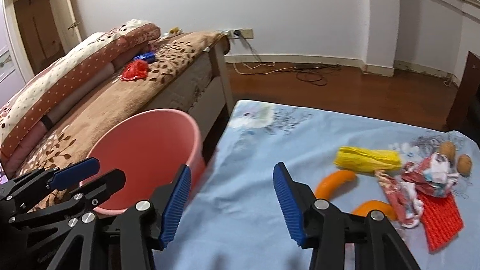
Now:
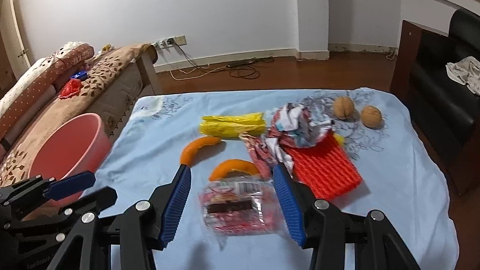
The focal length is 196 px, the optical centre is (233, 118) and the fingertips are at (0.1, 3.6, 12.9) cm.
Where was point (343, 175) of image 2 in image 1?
[452, 224]
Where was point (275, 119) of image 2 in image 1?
[423, 167]
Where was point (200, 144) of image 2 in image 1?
[341, 179]
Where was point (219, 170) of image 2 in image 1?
[365, 211]
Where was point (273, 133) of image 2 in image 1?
[412, 177]
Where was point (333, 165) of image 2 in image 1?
[448, 214]
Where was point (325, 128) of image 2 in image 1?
[452, 180]
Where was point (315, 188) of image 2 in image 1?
[433, 235]
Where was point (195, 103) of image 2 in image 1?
[316, 122]
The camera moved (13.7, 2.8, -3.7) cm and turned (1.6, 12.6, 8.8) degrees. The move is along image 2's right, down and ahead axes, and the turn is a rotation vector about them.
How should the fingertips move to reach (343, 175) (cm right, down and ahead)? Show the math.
Same point in image 1: (452, 224)
Lens distortion: too large to triangulate
Estimated depth: about 17.1 cm
Right of the camera: about 11.2 cm
Down from the camera: about 5.8 cm
From the fingertips = (right, down, depth) - fingertips = (11.2, 5.8, 17.1) - (0.1, 3.6, 12.9) = (11.1, 2.2, 4.2) cm
Between the fingers? no
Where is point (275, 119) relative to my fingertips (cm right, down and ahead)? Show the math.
Same point in image 1: (423, 167)
Lens distortion: too large to triangulate
Estimated depth: about 21.3 cm
Right of the camera = (x - centre x) * depth / focal length = (275 - 233) * 21.3 / 196 = 4.6 cm
Down from the camera = (y - centre y) * depth / focal length = (119 - 118) * 21.3 / 196 = 0.1 cm
From the fingertips = (right, down, depth) - fingertips = (4.6, 0.1, 21.3) - (0.1, 3.6, 12.9) = (4.5, -3.5, 8.4) cm
Between the fingers? no
